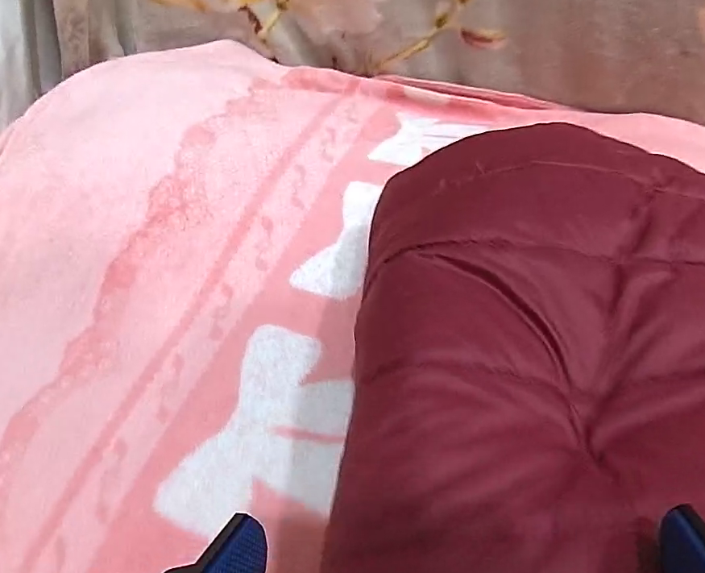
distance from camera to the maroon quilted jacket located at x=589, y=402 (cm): 15
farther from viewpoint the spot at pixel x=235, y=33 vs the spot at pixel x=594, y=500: spot at pixel x=235, y=33
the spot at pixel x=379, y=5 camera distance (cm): 43
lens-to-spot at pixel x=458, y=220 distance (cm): 21
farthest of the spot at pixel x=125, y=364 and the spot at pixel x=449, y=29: spot at pixel x=449, y=29
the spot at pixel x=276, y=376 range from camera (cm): 25
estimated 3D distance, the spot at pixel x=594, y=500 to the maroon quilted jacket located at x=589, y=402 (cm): 5
